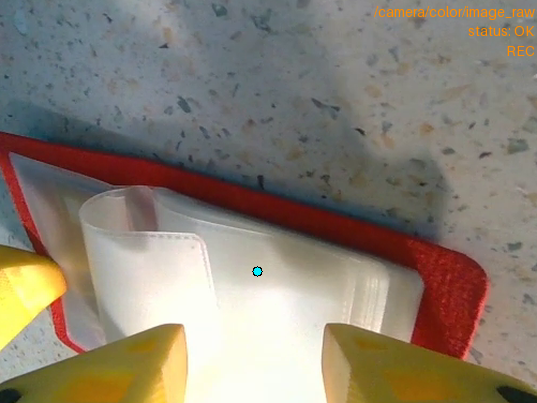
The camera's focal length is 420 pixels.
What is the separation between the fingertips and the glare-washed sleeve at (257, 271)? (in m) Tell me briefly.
Something like 0.02 metres.
